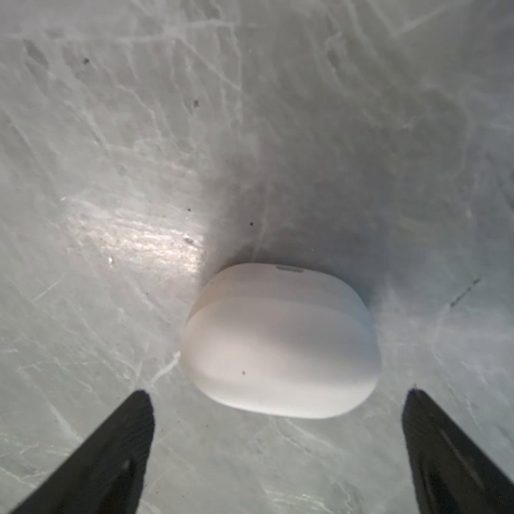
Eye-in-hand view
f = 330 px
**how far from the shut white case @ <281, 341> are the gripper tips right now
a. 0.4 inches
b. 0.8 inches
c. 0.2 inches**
b.

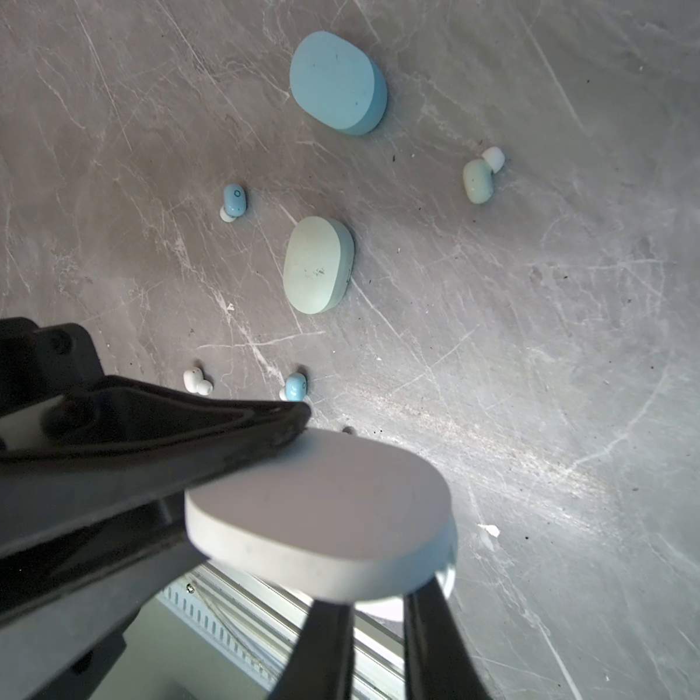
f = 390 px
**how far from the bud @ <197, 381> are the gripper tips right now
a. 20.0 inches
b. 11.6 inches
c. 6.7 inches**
b.

